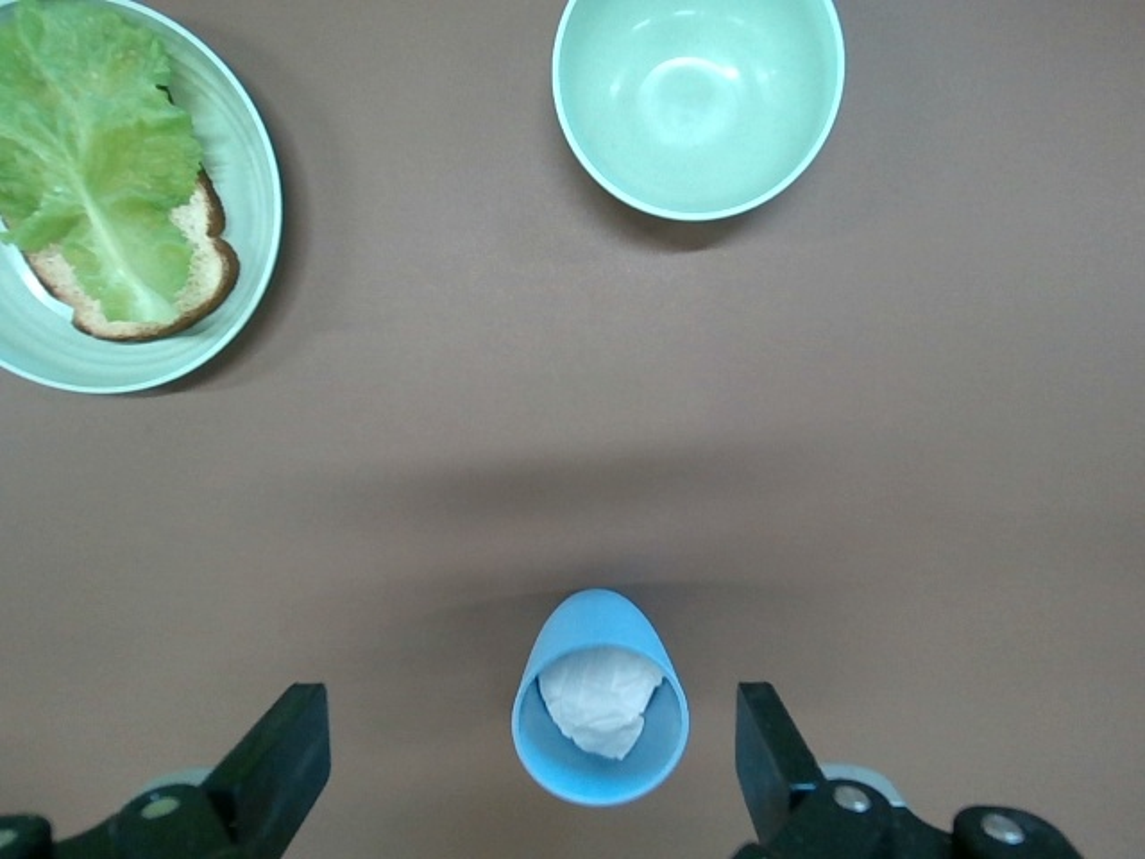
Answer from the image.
The true width of the cup at column 594, row 630 is eight centimetres.
The distance from the camera to the cup at column 594, row 630 is thirty-two centimetres.
